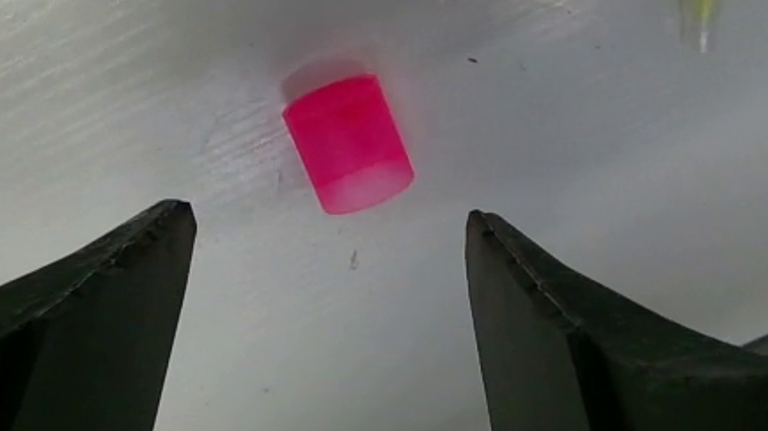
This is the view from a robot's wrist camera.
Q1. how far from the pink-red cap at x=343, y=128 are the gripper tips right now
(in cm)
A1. 3.2

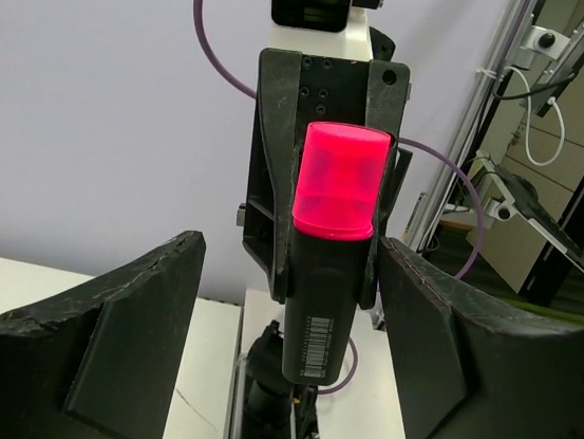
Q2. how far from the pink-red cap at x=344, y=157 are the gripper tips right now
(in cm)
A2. 4.3

